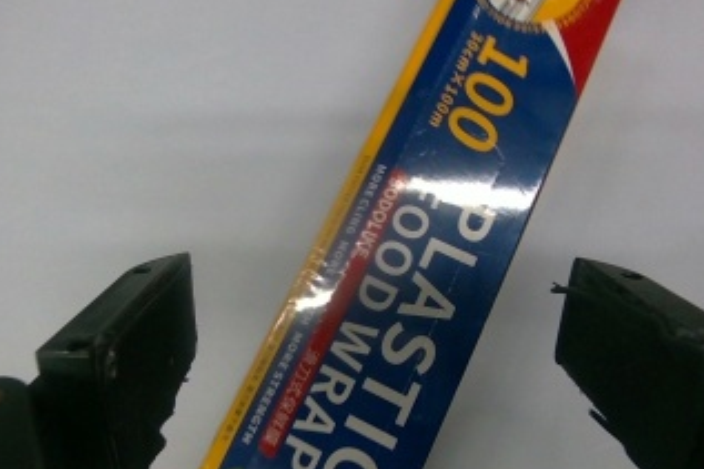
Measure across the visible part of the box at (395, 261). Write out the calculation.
Actual size ≈ 5.1 cm
Endpoints: (325, 226), (490, 309)
Apparent size = sqrt((490 - 325)^2 + (309 - 226)^2) = 185 px
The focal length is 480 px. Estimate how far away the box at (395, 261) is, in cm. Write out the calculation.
Distance = focal length * actual size / apparent size = 480 * 5.1 / 185 = 13.2 cm
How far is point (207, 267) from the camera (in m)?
0.20
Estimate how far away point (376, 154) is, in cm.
14.3
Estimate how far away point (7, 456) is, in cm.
5.3
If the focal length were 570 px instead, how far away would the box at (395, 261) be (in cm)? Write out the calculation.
Distance = focal length * actual size / apparent size = 570 * 5.1 / 185 = 15.7 cm
